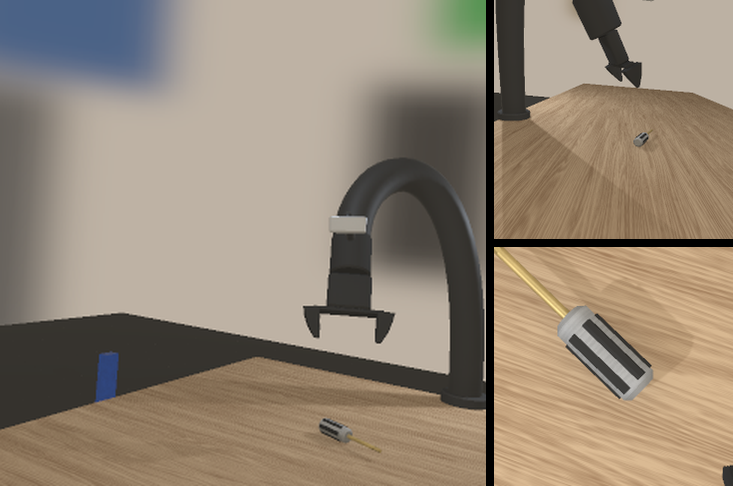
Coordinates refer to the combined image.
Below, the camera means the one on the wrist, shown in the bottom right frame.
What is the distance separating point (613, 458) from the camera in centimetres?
30.5

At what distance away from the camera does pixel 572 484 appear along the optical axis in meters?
0.305

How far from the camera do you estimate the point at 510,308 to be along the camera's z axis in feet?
1.015

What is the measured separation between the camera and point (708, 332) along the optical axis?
12.12 inches

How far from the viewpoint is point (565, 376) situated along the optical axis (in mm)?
307

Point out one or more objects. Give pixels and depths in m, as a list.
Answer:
- screwdriver (589, 338): 0.285 m
